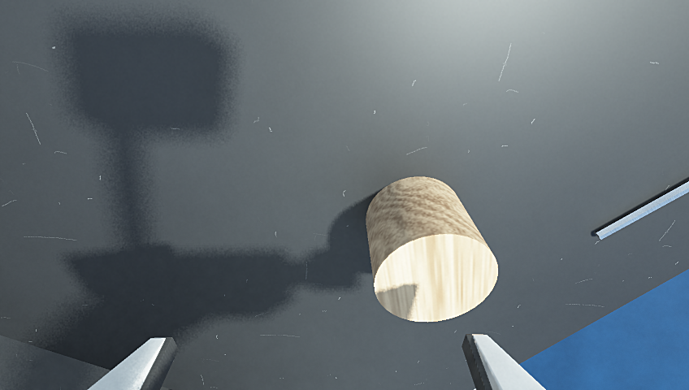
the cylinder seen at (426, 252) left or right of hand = right
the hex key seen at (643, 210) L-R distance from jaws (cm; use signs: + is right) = 19.3
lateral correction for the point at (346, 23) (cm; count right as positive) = 1.1
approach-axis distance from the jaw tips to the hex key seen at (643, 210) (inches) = 3.4
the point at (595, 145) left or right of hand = right
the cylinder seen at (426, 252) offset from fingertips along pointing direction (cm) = 3.5
